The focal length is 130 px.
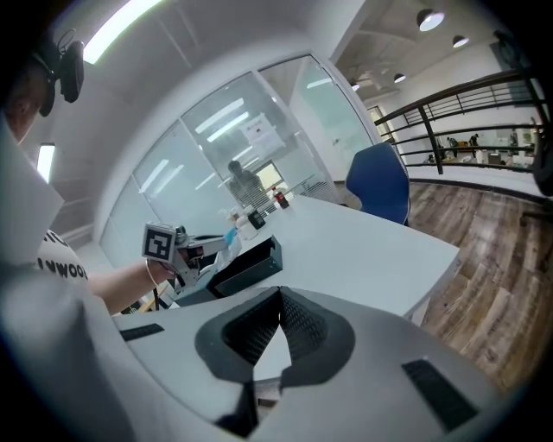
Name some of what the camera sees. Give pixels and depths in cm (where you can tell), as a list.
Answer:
- packet (231,237): 29.4 cm
- box (249,265)

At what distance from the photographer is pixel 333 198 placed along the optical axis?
163.0 centimetres

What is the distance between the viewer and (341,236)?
0.28m

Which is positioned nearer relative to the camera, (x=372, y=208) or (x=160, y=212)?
(x=372, y=208)

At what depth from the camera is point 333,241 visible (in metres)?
0.29

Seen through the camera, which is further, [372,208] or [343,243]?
[372,208]

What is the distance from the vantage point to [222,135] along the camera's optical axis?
1264mm

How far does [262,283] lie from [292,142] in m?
1.53

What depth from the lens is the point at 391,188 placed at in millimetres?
577

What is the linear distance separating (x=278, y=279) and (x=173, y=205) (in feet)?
5.82

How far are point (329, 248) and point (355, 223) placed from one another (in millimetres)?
93

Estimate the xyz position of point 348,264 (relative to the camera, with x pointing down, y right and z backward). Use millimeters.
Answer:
(74, 118, -204)

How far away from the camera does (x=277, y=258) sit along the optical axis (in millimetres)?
326

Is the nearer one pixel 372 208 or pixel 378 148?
pixel 378 148

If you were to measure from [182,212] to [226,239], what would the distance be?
159.3 cm

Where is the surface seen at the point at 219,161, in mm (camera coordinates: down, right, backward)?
(-688, -689, -1332)

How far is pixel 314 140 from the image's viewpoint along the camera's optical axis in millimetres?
2171

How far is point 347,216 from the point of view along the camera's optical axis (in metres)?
0.34
